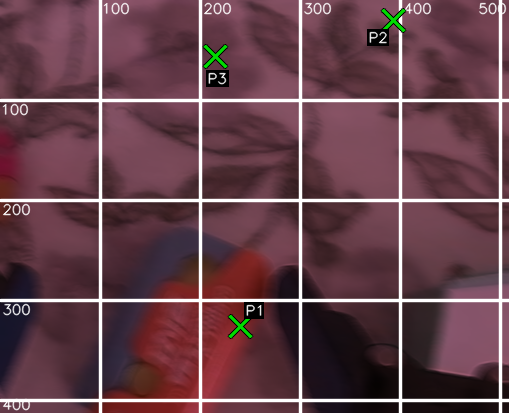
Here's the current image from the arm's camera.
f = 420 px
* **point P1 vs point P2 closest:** point P1
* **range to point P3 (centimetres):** 17.0
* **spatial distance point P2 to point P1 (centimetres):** 15.3
